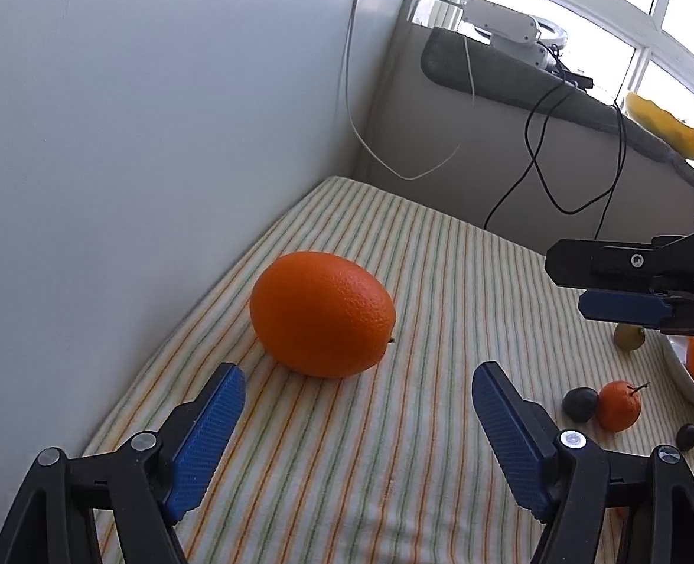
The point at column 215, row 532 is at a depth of 116 mm.
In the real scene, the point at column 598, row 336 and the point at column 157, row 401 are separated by 347 mm, point to point.
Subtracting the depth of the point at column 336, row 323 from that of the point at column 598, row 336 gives 110 mm.
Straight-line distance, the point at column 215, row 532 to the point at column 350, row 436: 80 mm.
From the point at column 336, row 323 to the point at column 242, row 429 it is 69 mm.
